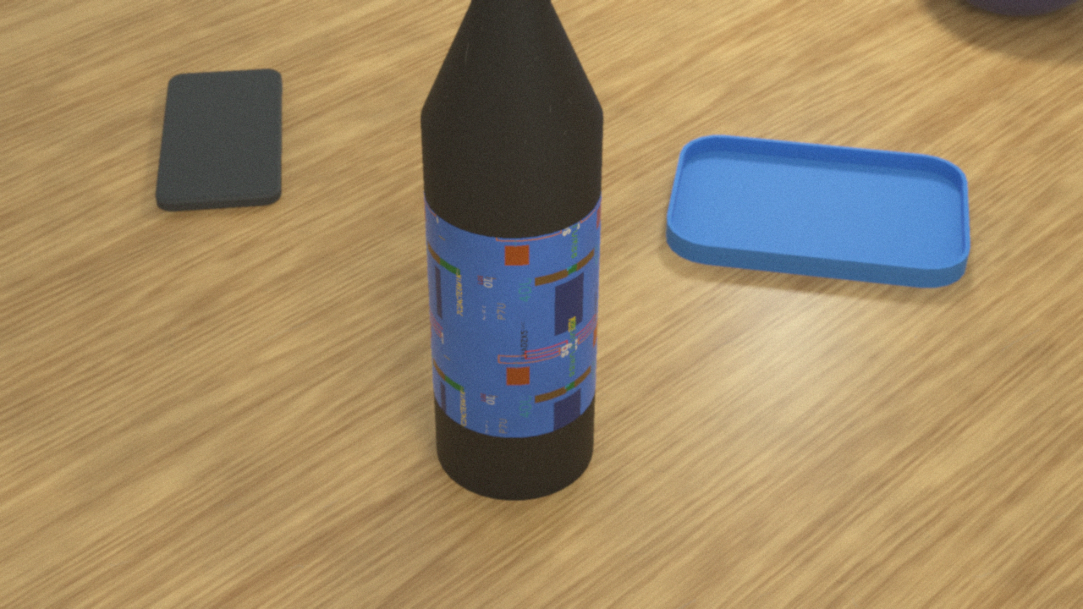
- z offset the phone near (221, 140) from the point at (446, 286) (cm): 29.2
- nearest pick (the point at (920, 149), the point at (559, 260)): point at (559, 260)
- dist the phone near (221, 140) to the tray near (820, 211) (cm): 36.1
